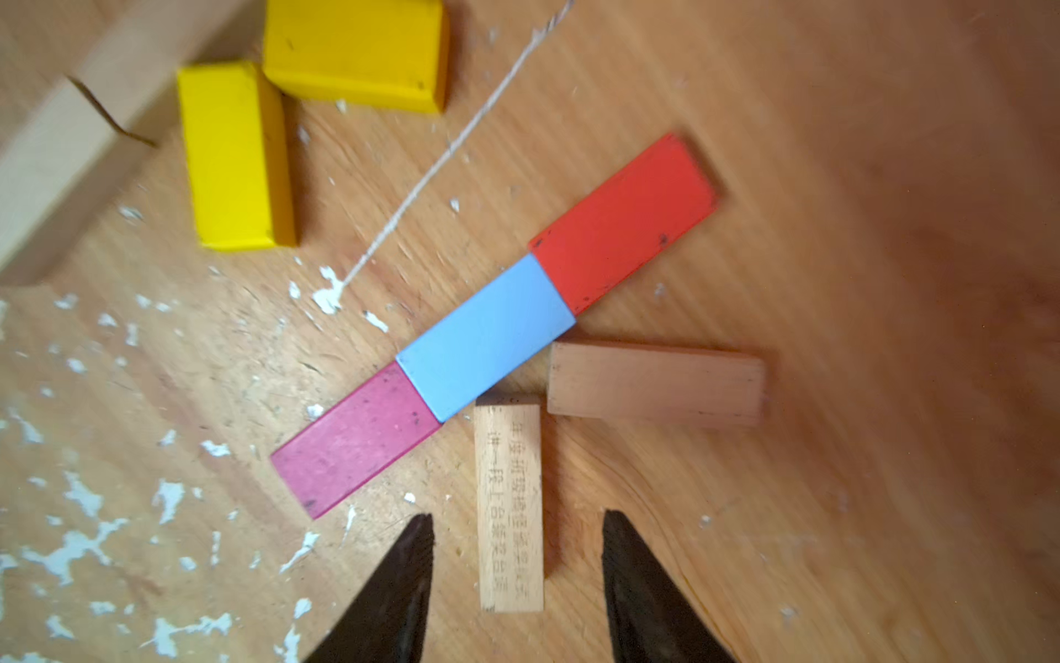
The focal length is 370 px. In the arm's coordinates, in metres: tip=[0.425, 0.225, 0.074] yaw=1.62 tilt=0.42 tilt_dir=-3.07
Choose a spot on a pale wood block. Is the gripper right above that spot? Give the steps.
Pale wood block: pixel (505, 415)
Going straight down, the gripper lands at: (522, 464)
Gap right in the picture ≈ -0.006 m
Gap up in the picture ≈ 0.017 m
Picture right, in the arm's axes = (cos(yaw), sin(yaw)) = (cos(1.62), sin(1.62)) = (-0.049, 0.999)
Picture up, in the arm's axes = (-sin(yaw), cos(yaw)) = (-0.999, -0.049)
Move = gap right × picture right + gap up × picture up = -0.006 × (-0.049, 0.999) + 0.017 × (-0.999, -0.049) = (-0.017, -0.007) m
Target = tip + move = (0.425, 0.225) + (-0.017, -0.007) = (0.408, 0.218) m
Distance to move = √((-0.017)² + (-0.007)²) = 0.018 m
Lined up (within 0.02 m)? 0.018 < 0.02, so yes
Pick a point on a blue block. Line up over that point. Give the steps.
Blue block: pixel (513, 319)
Going straight down, the gripper lands at: (522, 464)
Gap right in the picture ≈ -0.005 m
Gap up in the picture ≈ 0.050 m
Picture right, in the arm's axes = (cos(yaw), sin(yaw)) = (cos(1.62), sin(1.62)) = (-0.049, 0.999)
Picture up, in the arm's axes = (-sin(yaw), cos(yaw)) = (-0.999, -0.049)
Move = gap right × picture right + gap up × picture up = -0.005 × (-0.049, 0.999) + 0.050 × (-0.999, -0.049) = (-0.050, -0.007) m
Target = tip + move = (0.425, 0.225) + (-0.050, -0.007) = (0.375, 0.218) m
Distance to move = √((-0.050)² + (-0.007)²) = 0.050 m
Lined up already (within 0.02 m)? 0.050 ≥ 0.02, so no
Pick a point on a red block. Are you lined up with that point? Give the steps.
Red block: pixel (657, 199)
Going straight down, the gripper lands at: (522, 464)
Gap right in the picture ≈ 0.044 m
Gap up in the picture ≈ 0.089 m
Picture right, in the arm's axes = (cos(yaw), sin(yaw)) = (cos(1.62), sin(1.62)) = (-0.049, 0.999)
Picture up, in the arm's axes = (-sin(yaw), cos(yaw)) = (-0.999, -0.049)
Move = gap right × picture right + gap up × picture up = 0.044 × (-0.049, 0.999) + 0.089 × (-0.999, -0.049) = (-0.091, 0.040) m
Target = tip + move = (0.425, 0.225) + (-0.091, 0.040) = (0.334, 0.265) m
Distance to move = √((-0.091)² + 0.040²) = 0.099 m
Lined up (within 0.02 m)? 0.099 ≥ 0.02, so no
